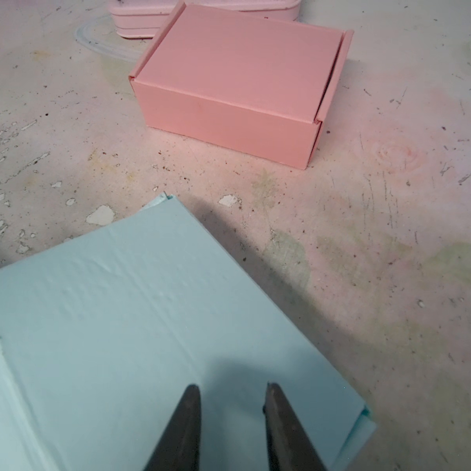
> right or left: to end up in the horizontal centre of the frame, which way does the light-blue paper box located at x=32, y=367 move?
Right.
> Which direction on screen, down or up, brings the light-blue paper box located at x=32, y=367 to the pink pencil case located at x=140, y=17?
Up.
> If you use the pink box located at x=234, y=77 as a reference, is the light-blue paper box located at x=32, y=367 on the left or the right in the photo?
Left.
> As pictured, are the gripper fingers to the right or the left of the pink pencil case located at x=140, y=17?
Right.
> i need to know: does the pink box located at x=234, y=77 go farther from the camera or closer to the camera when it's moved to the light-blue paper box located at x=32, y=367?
Closer.
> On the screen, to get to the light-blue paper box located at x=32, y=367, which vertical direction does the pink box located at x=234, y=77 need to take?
Down.
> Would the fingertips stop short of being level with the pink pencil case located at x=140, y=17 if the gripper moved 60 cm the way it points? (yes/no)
No.
